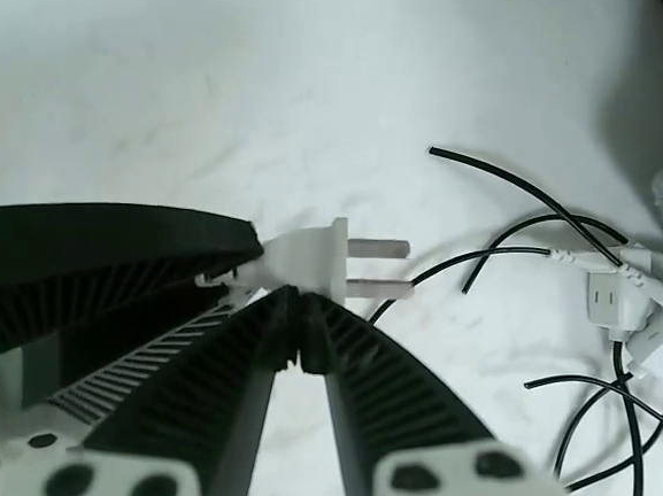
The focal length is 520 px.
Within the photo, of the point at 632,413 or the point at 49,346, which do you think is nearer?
the point at 49,346

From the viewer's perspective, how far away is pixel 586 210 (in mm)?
335

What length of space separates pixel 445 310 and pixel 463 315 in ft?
0.039

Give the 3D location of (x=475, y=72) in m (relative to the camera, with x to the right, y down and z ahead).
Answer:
(0.092, -0.113, 0.336)

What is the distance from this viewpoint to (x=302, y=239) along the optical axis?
14.6 centimetres

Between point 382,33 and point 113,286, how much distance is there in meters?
0.272

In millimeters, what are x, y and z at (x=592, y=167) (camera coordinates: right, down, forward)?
(168, -53, 342)

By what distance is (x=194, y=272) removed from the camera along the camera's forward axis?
131mm

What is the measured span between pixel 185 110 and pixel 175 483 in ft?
0.868

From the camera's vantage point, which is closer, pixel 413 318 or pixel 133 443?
pixel 133 443

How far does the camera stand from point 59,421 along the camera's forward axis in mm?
136

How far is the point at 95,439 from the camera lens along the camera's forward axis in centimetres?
8.2

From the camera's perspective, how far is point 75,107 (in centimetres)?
29.3

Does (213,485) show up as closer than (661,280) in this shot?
Yes

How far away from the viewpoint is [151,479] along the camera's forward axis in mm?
73

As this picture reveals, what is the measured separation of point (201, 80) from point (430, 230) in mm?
164

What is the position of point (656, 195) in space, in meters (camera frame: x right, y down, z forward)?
(0.187, -0.030, 0.306)

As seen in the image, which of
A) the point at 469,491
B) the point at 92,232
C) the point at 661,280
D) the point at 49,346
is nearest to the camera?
the point at 469,491

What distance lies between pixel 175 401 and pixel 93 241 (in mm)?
37

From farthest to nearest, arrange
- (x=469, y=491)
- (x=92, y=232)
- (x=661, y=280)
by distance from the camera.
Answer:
1. (x=661, y=280)
2. (x=92, y=232)
3. (x=469, y=491)

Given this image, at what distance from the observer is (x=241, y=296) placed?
162 millimetres

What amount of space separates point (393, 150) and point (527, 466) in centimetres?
26.2

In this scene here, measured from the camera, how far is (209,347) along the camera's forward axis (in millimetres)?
110
